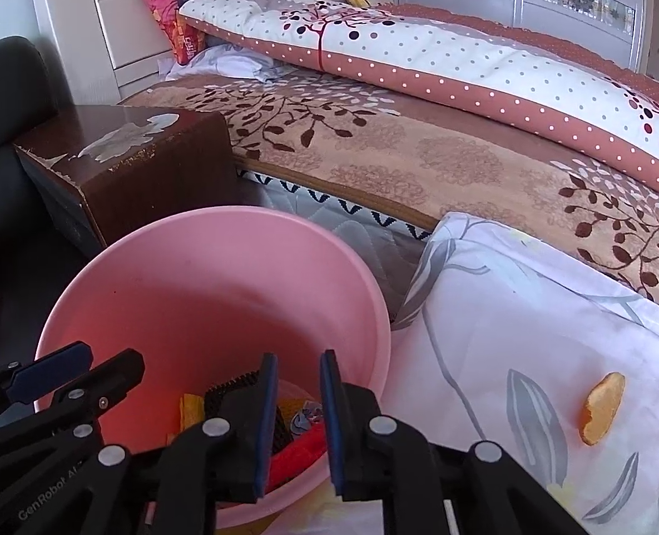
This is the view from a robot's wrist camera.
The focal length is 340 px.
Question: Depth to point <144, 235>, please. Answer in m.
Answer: 0.237 meters

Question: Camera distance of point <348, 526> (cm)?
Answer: 12.7 centimeters

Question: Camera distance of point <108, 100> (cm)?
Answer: 62.8 centimeters

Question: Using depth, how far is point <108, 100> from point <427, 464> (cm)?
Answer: 90.8 centimeters

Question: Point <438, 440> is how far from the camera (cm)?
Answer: 16.2 centimeters

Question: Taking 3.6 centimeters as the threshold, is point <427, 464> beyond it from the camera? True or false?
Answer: true

